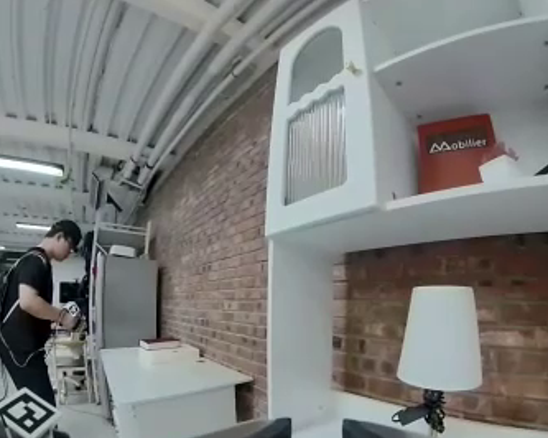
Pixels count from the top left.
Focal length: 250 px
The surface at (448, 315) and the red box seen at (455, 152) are 15 inches apart.
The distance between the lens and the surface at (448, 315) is 12 inches.
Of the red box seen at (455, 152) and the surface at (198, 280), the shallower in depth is the red box seen at (455, 152).
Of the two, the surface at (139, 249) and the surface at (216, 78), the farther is the surface at (139, 249).
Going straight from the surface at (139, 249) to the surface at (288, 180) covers 126 inches.
